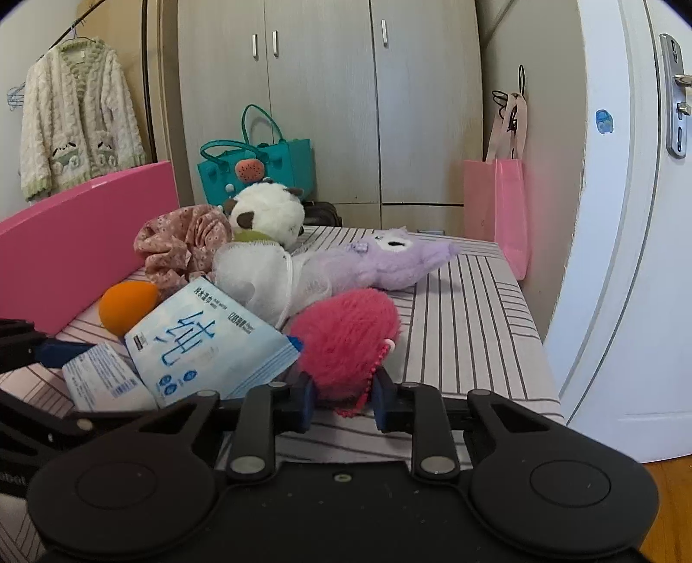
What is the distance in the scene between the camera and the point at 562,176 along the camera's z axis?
1.390 ft

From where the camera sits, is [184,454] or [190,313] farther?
[190,313]

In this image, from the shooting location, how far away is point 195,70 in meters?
0.857

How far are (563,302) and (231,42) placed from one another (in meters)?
1.220

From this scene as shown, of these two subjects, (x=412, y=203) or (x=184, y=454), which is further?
(x=412, y=203)

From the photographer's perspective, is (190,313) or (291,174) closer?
(190,313)

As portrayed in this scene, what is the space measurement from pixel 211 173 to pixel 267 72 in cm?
40.4

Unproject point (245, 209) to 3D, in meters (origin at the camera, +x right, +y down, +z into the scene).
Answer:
(-0.094, -0.089, 0.299)

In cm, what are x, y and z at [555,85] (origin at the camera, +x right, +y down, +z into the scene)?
(38.1, -38.2, 38.3)

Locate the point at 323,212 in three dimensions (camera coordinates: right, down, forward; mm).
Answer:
(-53, -258, 936)

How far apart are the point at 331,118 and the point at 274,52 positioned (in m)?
0.316

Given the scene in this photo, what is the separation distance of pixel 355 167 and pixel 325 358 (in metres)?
0.996

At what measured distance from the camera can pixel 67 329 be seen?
0.221 m

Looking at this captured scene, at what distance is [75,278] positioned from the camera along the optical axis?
23.5cm

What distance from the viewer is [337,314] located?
142 mm

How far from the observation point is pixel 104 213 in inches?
10.27

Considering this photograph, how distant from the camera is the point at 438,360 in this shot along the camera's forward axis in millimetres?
184

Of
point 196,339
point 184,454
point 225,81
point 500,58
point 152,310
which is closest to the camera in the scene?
point 184,454

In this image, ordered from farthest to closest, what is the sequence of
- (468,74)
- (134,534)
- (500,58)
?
1. (468,74)
2. (500,58)
3. (134,534)

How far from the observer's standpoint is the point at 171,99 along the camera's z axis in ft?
3.427

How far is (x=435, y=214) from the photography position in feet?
3.485

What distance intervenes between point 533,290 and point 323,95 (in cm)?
84.4

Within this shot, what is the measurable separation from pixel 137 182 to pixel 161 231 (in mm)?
134
